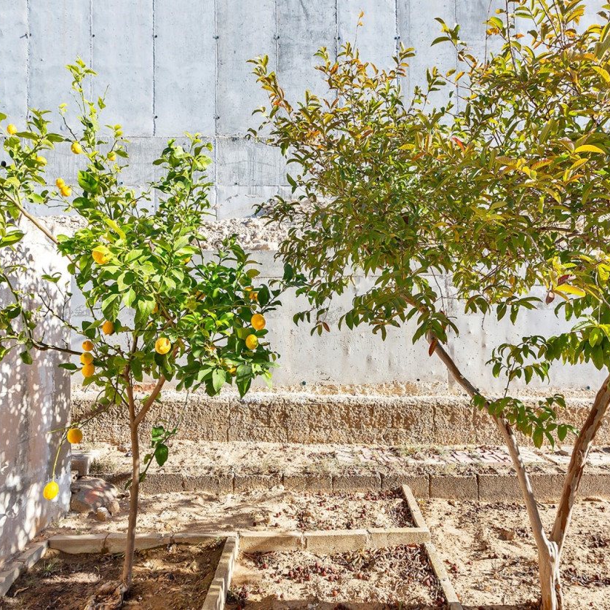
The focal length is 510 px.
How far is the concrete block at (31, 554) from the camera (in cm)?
295.7
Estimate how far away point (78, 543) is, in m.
3.111
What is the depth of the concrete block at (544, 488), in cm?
464.1
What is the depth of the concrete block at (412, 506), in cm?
401.6
